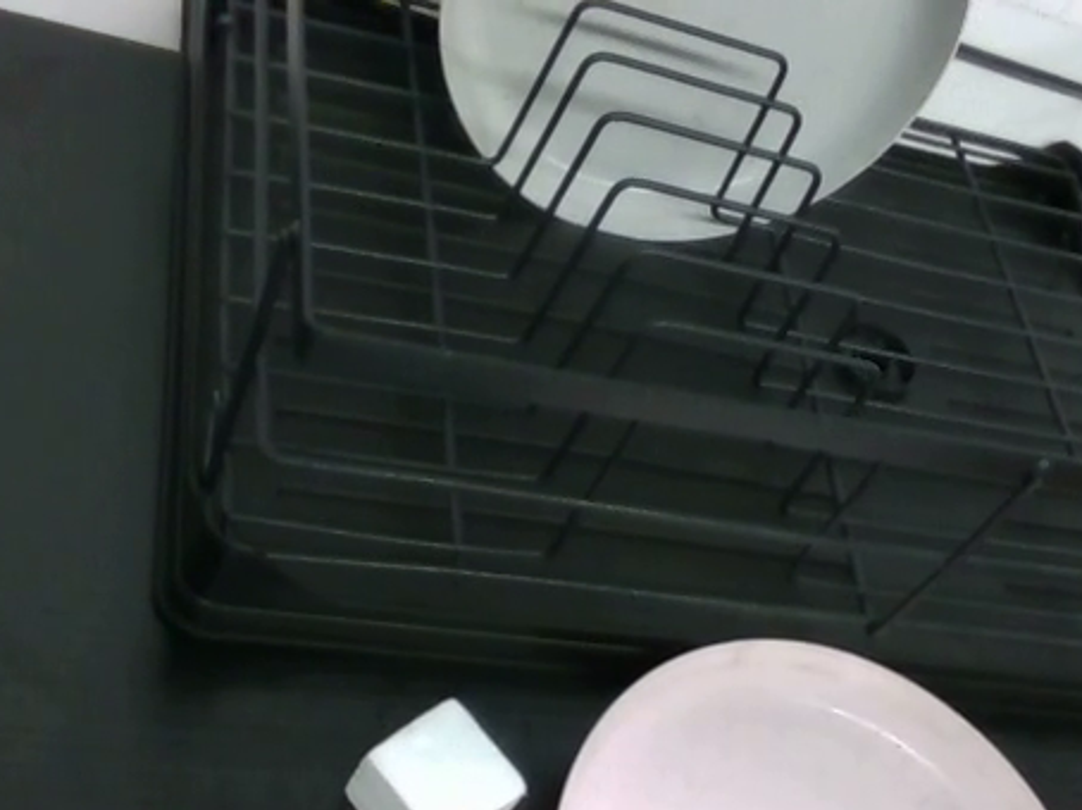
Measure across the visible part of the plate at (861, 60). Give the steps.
Actual size ≈ 17.4 cm
Edge pixels: (461, 120), (909, 120)
Size in pixels = 909 - 461 = 448 px
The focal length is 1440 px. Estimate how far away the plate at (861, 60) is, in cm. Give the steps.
Distance = focal length * actual size / size in pixels = 1440 * 17.4 / 448 = 55.9 cm
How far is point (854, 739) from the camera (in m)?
0.50
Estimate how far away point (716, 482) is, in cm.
54.9
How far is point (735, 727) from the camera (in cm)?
48.3
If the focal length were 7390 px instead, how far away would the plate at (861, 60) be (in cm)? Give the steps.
Distance = focal length * actual size / size in pixels = 7390 * 17.4 / 448 = 287.0 cm
